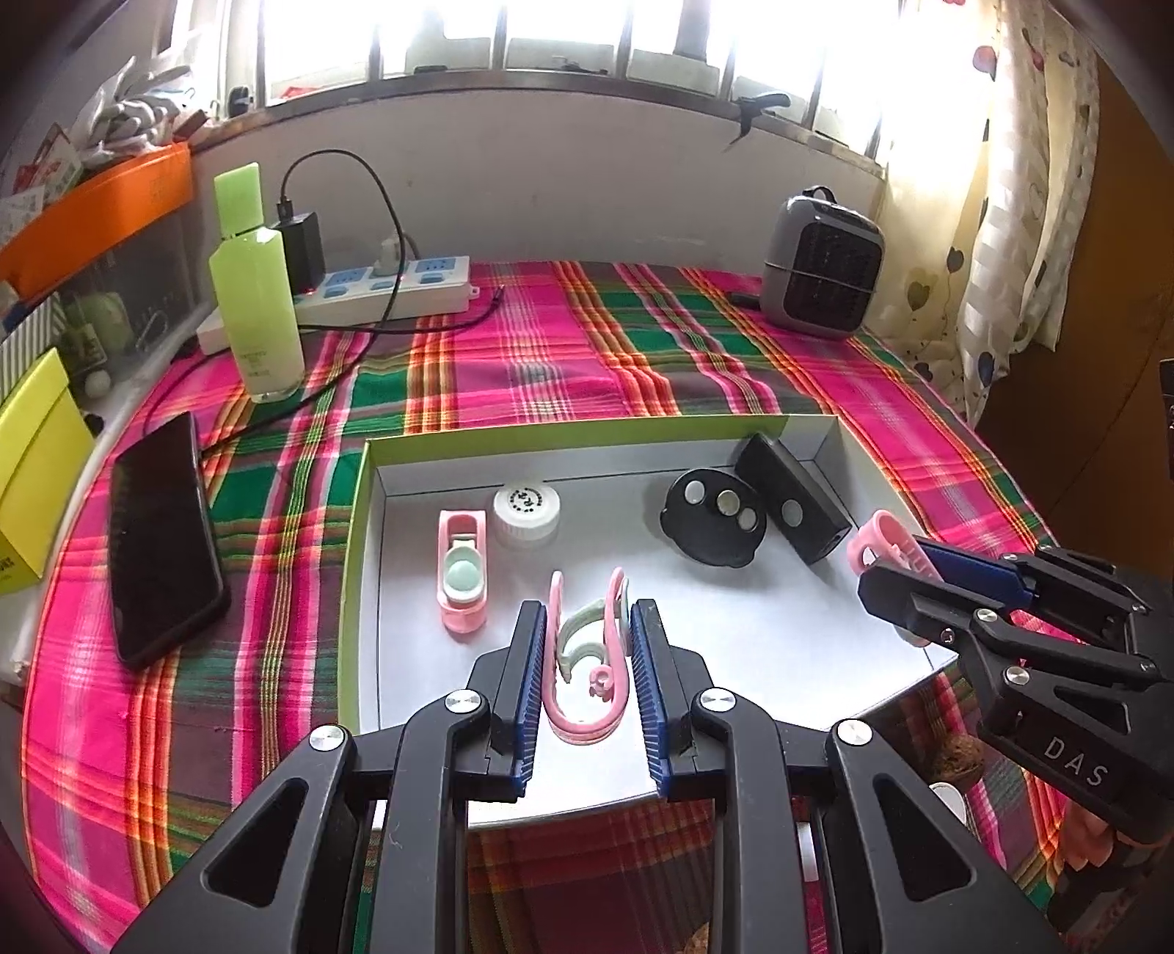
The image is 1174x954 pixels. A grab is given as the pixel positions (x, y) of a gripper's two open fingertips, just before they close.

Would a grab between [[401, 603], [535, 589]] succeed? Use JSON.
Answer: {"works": true}

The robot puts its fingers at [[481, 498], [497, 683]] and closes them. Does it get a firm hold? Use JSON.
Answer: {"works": false, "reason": "blocked"}

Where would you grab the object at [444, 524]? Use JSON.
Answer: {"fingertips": [[416, 582], [518, 578]]}

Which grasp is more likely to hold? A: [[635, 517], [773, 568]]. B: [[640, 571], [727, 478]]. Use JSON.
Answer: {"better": "A", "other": "blocked"}

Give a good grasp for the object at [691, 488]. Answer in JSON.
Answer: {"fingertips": [[635, 500], [780, 558]]}

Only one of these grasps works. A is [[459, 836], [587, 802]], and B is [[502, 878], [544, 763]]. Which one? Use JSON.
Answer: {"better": "B", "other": "finger_hits_object"}

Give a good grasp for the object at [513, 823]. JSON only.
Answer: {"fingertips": [[547, 779], [565, 855]]}

